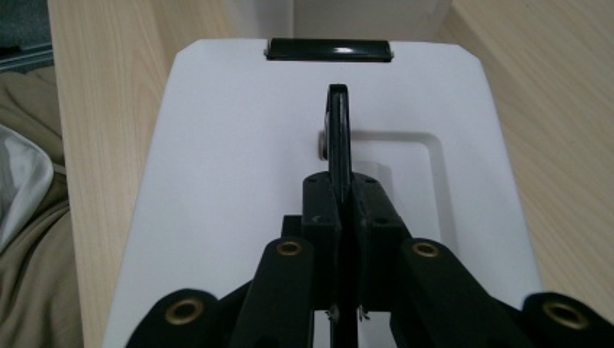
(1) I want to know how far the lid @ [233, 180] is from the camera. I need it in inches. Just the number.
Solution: 5.4
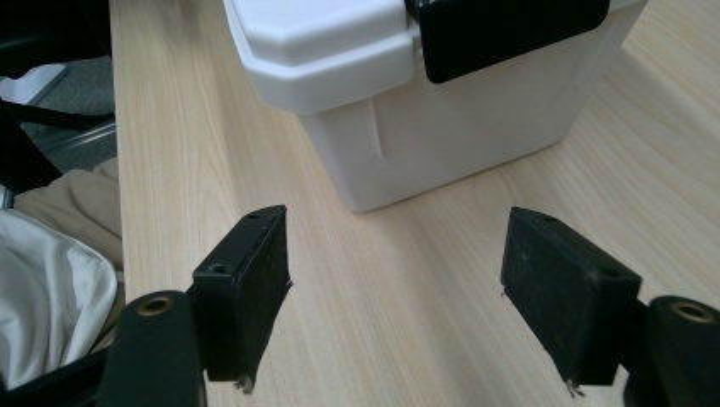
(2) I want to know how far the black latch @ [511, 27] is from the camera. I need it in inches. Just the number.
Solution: 4.7
